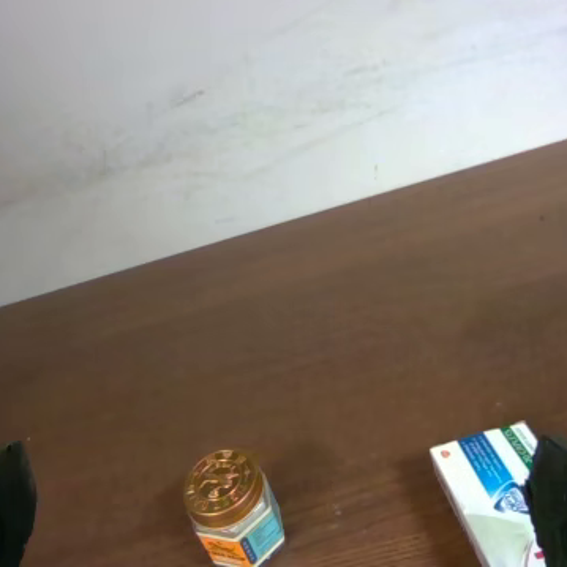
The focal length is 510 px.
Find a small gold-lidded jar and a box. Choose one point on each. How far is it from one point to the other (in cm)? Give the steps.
Small gold-lidded jar: pixel (232, 510), depth ~ 23.5 cm
Box: pixel (482, 463), depth ~ 24.5 cm
Difference in the image plane ~ 12.0 cm
Depth difference = 24.5 - 23.5 = 1.0 cm
Straight-line distance = sqrt(difference in the image plane**2 + depth difference**2) = sqrt(12.0**2 + 1.0**2) = 12.0 cm
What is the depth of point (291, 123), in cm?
57.4
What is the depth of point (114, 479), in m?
0.337
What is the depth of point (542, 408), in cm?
29.6
